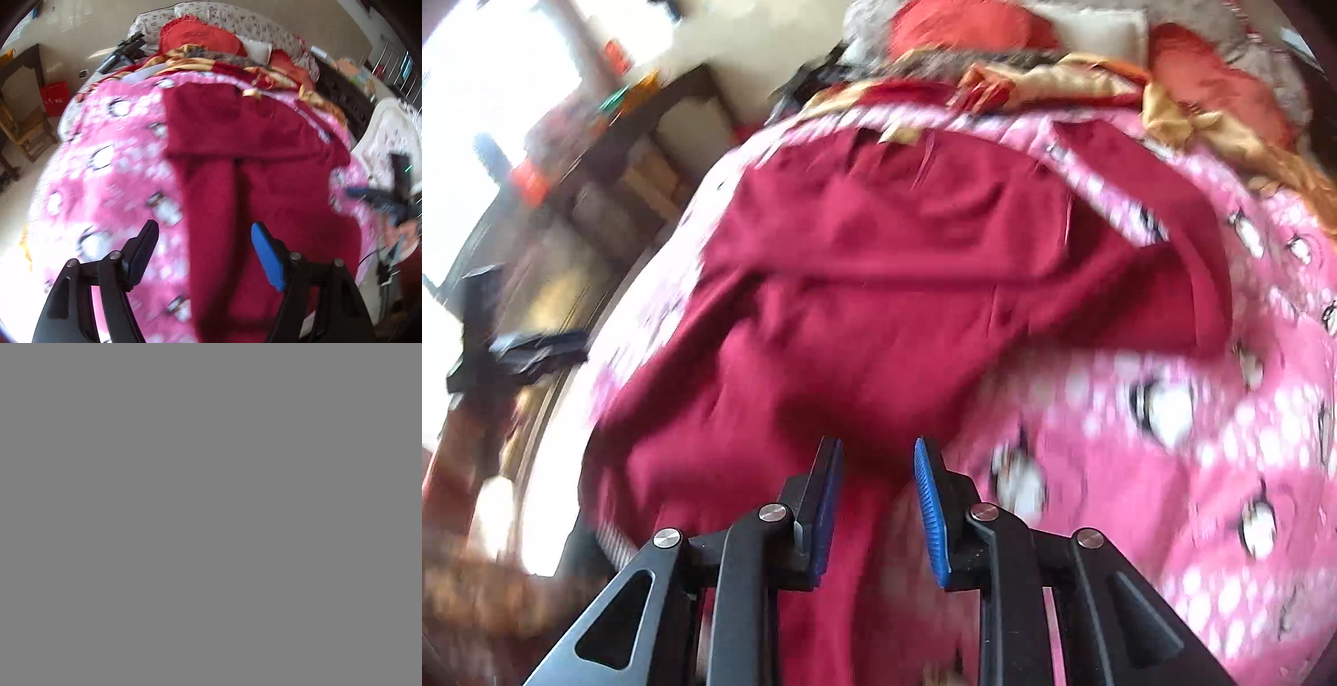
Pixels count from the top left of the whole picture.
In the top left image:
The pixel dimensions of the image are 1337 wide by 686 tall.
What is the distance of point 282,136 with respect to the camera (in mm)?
334

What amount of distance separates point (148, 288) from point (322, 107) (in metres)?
0.868

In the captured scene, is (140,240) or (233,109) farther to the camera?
(233,109)

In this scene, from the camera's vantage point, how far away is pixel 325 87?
931 millimetres

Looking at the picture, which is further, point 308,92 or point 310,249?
point 308,92

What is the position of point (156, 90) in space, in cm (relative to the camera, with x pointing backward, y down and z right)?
(-30.0, -19.4, -10.2)

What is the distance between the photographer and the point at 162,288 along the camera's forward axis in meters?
0.159

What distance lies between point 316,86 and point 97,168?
5.336ft

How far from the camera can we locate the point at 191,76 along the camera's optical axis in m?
0.333

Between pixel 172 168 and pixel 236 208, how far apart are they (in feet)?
0.365

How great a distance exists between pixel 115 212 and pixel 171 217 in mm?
74

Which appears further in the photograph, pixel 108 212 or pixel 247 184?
pixel 247 184

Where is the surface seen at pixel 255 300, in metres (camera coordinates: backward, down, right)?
(-0.164, 0.161, 0.068)

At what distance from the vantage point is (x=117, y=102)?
285 millimetres

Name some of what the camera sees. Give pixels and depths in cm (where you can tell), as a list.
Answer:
- pink penguin-print blanket [111, 163]: 21.0 cm
- floral pillow [237, 23]
- dark red garment [263, 169]: 28.3 cm
- white upholstered chair [390, 137]

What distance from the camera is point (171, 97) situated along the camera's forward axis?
0.911ft

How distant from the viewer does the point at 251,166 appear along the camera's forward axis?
0.894 feet

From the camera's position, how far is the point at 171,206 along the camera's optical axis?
215 mm
